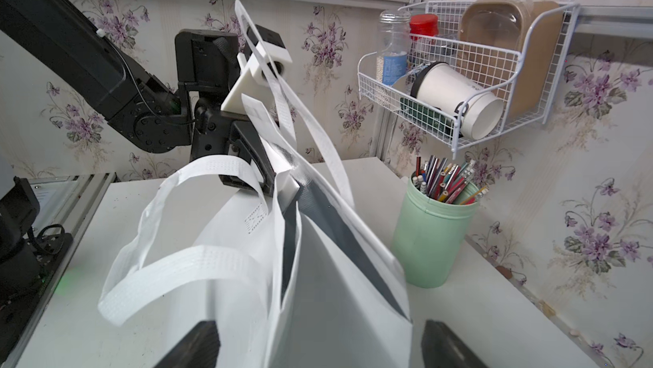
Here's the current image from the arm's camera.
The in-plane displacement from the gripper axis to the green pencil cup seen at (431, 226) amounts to 7 inches right and 5 inches down.
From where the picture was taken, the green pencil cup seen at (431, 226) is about 15 inches away.
